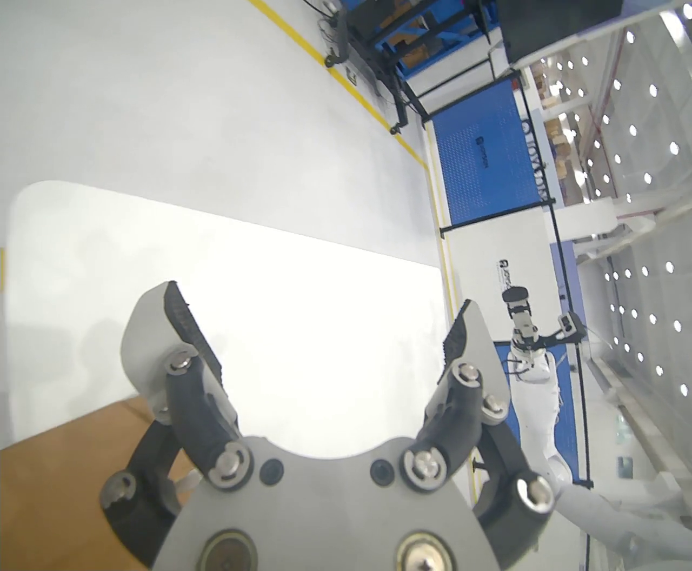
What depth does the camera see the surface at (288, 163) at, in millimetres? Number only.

1297

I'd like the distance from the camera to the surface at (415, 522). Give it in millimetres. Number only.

48

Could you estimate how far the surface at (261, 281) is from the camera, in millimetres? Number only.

317

